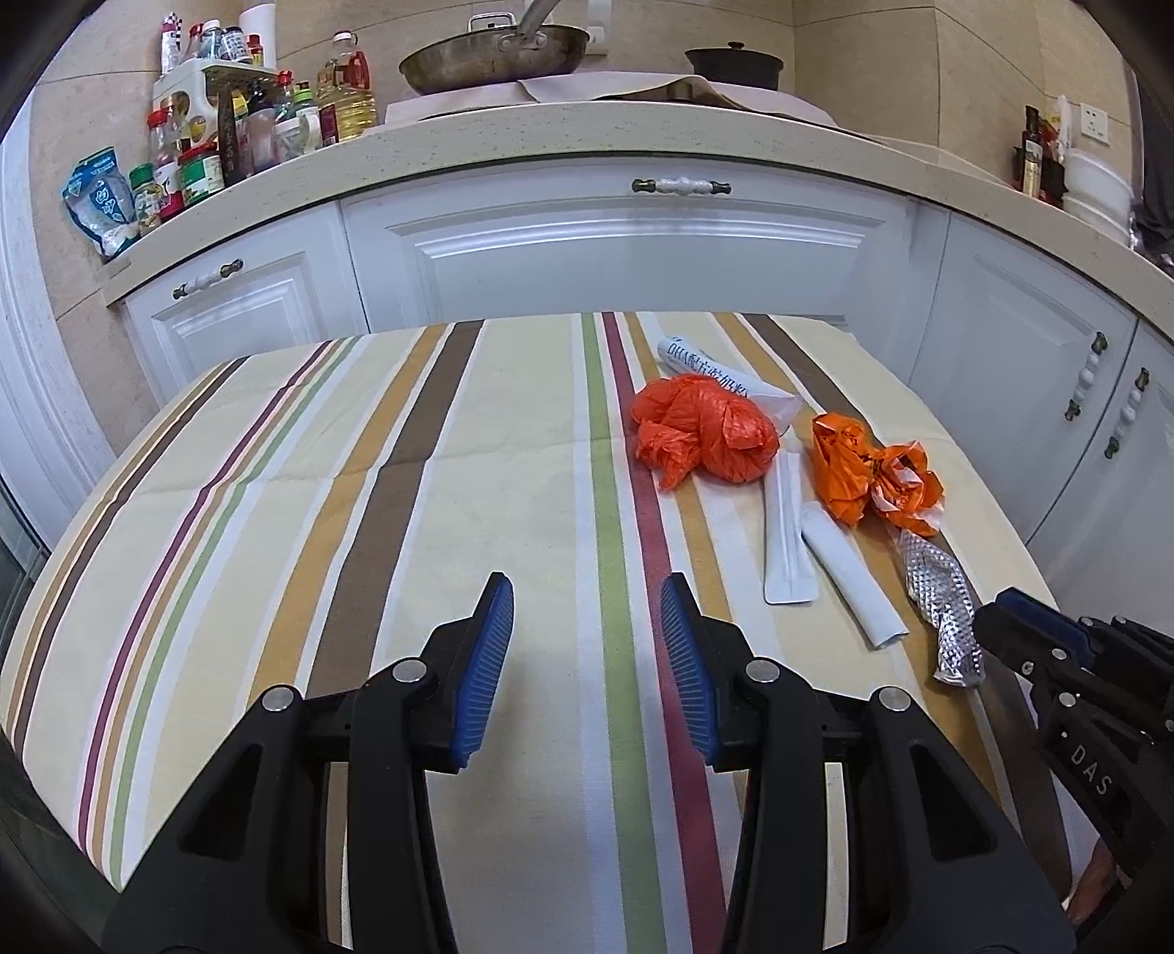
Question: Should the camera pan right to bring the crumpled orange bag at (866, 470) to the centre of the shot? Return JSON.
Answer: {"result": "yes"}

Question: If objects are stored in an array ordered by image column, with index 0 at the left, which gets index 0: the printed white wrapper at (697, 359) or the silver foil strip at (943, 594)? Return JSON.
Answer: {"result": "the printed white wrapper"}

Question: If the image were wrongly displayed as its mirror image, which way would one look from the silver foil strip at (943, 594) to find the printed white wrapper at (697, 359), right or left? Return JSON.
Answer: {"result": "right"}

